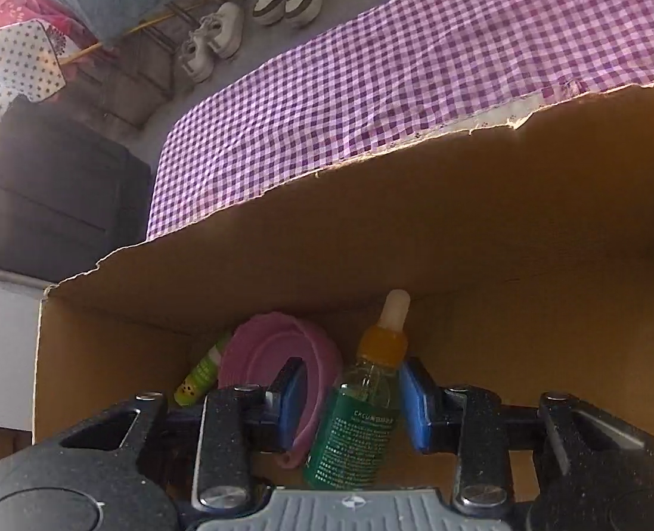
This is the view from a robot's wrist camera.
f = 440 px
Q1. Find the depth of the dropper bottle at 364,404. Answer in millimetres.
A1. about 131 mm

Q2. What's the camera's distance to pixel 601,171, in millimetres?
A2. about 94 mm

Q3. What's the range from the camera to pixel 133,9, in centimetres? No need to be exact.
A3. about 120 cm

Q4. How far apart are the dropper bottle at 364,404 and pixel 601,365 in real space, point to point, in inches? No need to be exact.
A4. about 4 in

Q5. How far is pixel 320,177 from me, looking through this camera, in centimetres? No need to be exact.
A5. about 11 cm

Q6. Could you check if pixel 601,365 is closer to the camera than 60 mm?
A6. no

